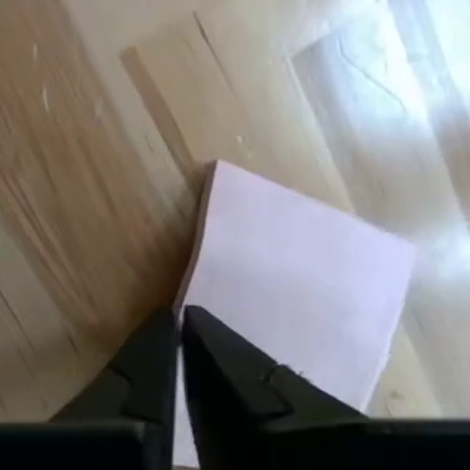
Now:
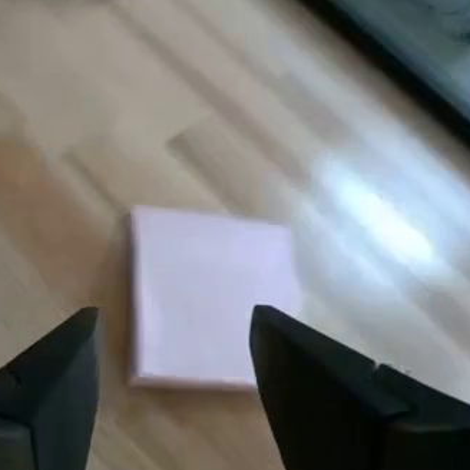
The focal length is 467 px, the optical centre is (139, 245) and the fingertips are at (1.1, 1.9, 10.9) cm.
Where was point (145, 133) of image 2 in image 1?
[261, 30]
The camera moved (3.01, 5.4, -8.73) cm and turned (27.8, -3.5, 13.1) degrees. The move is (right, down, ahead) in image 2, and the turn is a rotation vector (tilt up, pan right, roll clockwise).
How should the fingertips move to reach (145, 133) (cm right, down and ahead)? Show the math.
In image 1: (261, 30)
Lens distortion: small
Without the rotation = (261, 30) rotated by (-27.8, 3.5, -13.1) degrees = (255, 244)
Parallax in y = 244 − 133 = 111 px
Pixels from centre = 244 − 245 = -1 px
Depth = (focal length × move down − pixels from centre × move ahead) ÷ parallax = (467 × 5.4 − (-1) × (-8.73)) ÷ 111 = (2521.8 − 8.73) ÷ 111 = 2513.07 ÷ 111 = 22.6 cm
Right of the camera = (x − centre x) × depth ÷ focal length = (145 − 139) × 22.6 ÷ 467 = 0.3 cm
Down from the camera = (y − centre y) × depth ÷ focal length = (133 − 245) × 22.6 ÷ 467 = -5.4 cm
Offset = (right, down, depth) − fingertips = (0.3, -5.4, 22.6) − (1.1, 1.9, 10.9) = (-0.8, -7.3, 11.7) cm
Would the fingertips close on that exact spot? no
